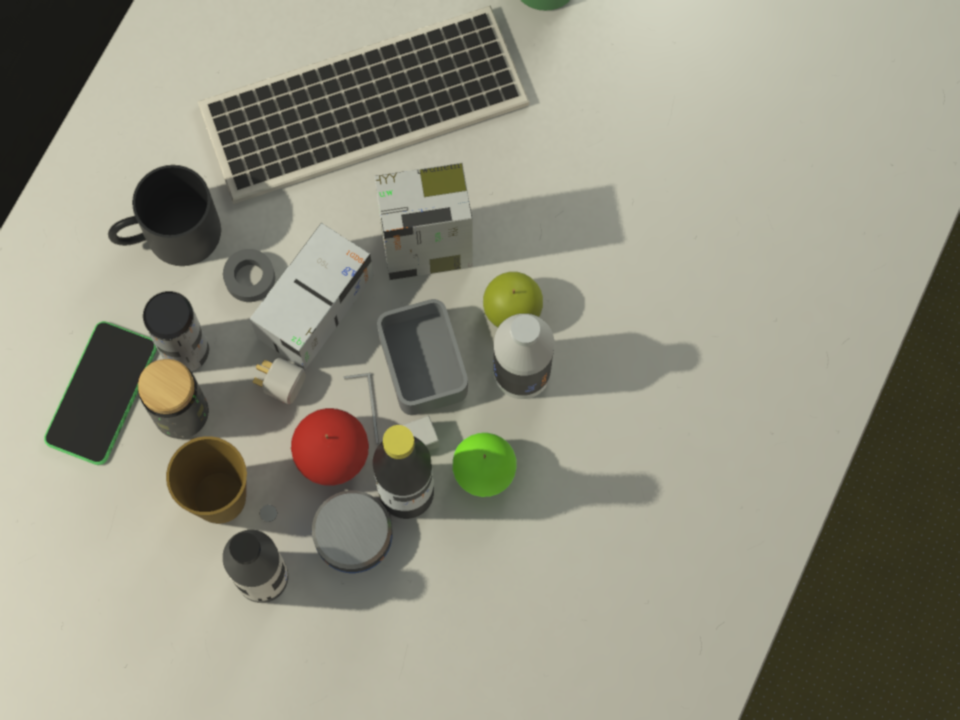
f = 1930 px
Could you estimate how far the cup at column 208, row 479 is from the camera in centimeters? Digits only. 210
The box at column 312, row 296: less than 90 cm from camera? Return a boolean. false
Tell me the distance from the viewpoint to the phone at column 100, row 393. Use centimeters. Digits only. 212
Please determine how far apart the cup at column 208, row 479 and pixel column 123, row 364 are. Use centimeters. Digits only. 16
